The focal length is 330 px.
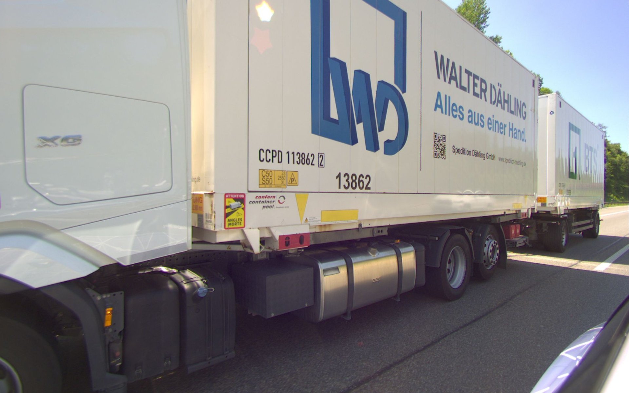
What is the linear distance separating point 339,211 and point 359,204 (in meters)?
0.30

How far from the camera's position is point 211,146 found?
2298mm

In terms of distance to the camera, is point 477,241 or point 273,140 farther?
point 477,241

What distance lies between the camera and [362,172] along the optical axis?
321 centimetres

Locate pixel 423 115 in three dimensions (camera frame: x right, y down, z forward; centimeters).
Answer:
(141, -93, 404)

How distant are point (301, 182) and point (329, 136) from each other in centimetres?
54

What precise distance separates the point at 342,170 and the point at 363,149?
39 cm

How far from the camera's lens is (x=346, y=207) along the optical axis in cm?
314

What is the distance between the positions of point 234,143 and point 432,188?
2.77 meters

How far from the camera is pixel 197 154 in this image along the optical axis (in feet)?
7.27

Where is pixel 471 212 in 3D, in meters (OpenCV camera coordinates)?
(2.49, 0.30, 5.02)

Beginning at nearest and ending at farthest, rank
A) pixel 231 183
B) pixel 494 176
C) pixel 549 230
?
pixel 231 183 < pixel 494 176 < pixel 549 230

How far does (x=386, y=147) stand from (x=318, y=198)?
1.12 metres

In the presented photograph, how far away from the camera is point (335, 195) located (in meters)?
3.05

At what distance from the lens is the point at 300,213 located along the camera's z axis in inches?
110

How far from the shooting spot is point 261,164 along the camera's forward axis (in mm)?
2499

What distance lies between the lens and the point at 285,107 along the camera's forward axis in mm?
2689

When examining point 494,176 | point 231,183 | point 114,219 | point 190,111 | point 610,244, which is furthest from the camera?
point 610,244

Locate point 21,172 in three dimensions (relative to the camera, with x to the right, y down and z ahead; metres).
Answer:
(-1.47, -0.10, 1.65)

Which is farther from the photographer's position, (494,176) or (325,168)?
(494,176)

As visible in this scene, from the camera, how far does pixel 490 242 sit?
5665mm

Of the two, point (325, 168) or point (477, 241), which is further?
point (477, 241)

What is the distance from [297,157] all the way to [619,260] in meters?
8.95
